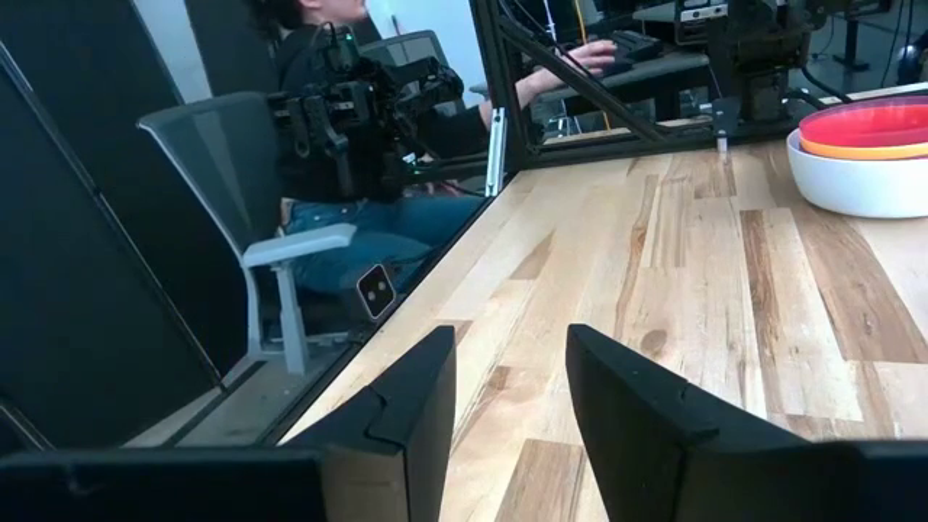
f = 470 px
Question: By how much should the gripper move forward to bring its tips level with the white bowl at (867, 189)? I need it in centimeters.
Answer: 29.6 cm

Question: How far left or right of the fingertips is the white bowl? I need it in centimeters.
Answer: 32.1 cm to the right

